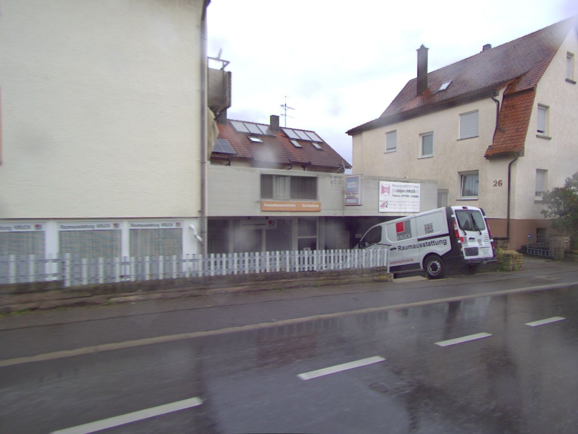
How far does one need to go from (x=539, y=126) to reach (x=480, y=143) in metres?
2.69

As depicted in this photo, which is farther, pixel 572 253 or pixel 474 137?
pixel 474 137

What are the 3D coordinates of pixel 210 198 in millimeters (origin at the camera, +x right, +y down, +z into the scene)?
(-2049, -468, 9116)

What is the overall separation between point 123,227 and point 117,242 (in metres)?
0.36

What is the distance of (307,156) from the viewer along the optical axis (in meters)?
30.6

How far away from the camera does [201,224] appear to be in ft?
29.3

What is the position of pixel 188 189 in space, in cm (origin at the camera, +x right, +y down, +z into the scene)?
(-253, -66, 881)

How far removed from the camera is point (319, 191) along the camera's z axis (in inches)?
429

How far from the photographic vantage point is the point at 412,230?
35.9ft

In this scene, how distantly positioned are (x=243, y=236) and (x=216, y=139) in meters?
3.77

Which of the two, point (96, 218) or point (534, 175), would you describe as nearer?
point (96, 218)

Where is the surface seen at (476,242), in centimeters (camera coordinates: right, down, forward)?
(534, 69, 1033)

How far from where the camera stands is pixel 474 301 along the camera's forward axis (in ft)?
33.3

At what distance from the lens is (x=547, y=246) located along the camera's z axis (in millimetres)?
14260

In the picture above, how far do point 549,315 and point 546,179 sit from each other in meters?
6.18

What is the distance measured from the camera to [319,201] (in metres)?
10.9

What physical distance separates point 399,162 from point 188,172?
15.2 metres

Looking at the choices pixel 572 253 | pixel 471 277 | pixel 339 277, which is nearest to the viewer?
pixel 339 277

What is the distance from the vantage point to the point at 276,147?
30119 mm

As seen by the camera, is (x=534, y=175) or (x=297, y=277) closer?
(x=297, y=277)

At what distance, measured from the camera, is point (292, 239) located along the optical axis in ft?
42.2

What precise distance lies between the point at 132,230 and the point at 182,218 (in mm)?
1191

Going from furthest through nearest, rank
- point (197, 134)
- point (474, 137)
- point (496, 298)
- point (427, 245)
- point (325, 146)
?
1. point (325, 146)
2. point (474, 137)
3. point (496, 298)
4. point (427, 245)
5. point (197, 134)
